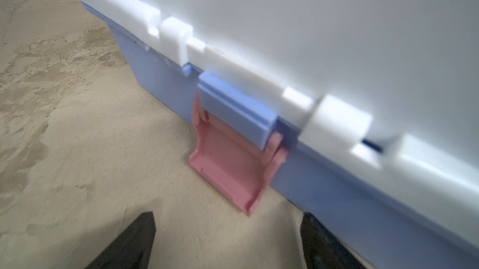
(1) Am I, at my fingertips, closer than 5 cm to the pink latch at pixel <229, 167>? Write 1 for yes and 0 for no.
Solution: 1
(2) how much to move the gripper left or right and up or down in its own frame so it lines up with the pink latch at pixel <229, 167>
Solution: 0.3 cm to the right; 2.1 cm up
